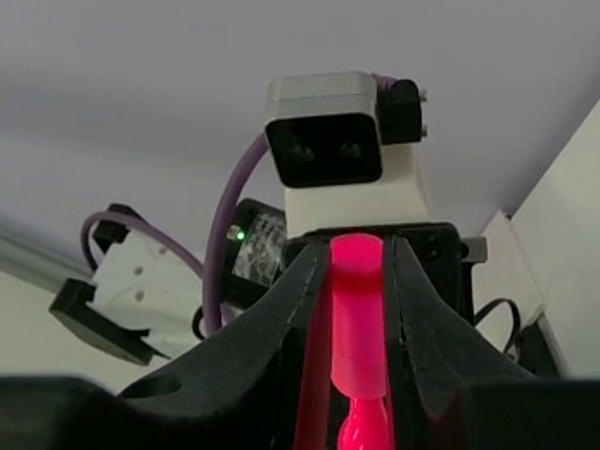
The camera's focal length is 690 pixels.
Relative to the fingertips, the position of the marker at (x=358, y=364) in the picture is lower.
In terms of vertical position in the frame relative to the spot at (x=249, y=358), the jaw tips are further up.
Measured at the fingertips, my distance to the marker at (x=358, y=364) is 28 mm.
